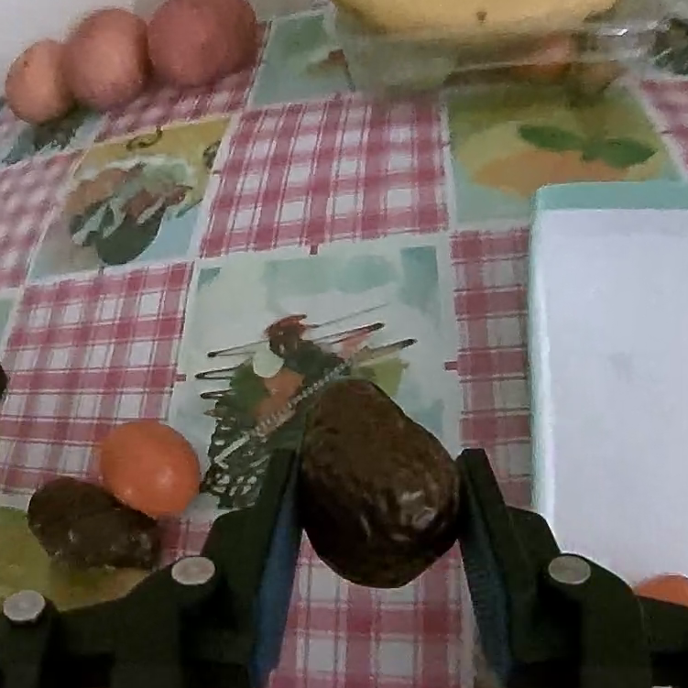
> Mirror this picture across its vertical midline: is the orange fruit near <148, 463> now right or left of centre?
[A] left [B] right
B
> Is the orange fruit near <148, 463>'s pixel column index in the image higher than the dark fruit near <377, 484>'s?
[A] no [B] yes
A
